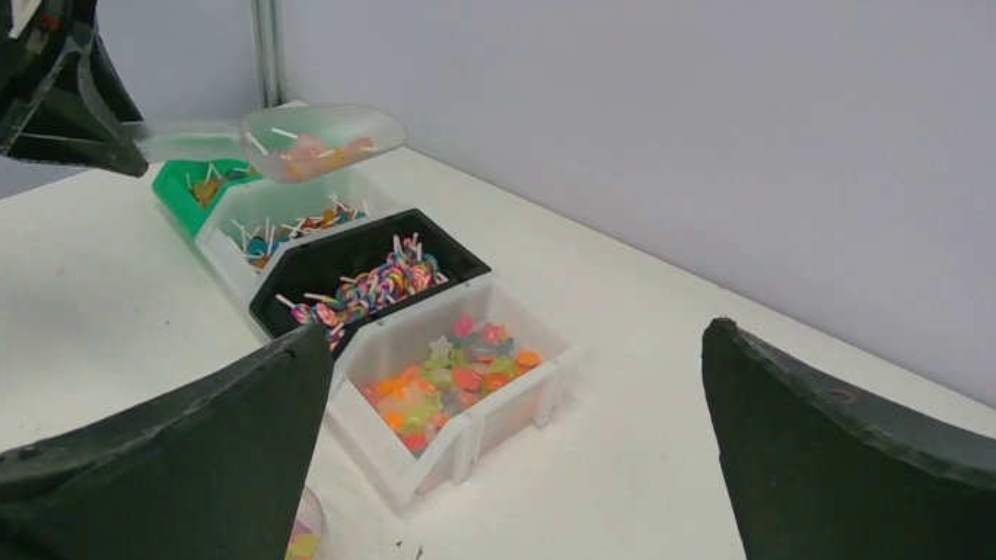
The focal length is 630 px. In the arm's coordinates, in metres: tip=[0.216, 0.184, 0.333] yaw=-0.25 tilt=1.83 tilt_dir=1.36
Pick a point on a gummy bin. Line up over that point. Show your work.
Gummy bin: at (388, 347)
Where the gripper would land: below the image
Error right in the image ≈ -0.069 m
Error up in the image ≈ 0.264 m
Image right, in the arm's axes = (cos(yaw), sin(yaw)) = (cos(-0.25), sin(-0.25)) = (0.969, -0.247)
Image up, in the arm's axes = (-sin(yaw), cos(yaw)) = (0.247, 0.969)
Move = error right × image right + error up × image up = -0.069 × (0.969, -0.247) + 0.264 × (0.247, 0.969) = (-0.002, 0.273) m
New position = tip + move = (0.216, 0.184) + (-0.002, 0.273) = (0.214, 0.457) m
Distance to move = √((-0.002)² + 0.273²) = 0.273 m
Already lined up (within 0.02 m)? 0.273 ≥ 0.02, so no
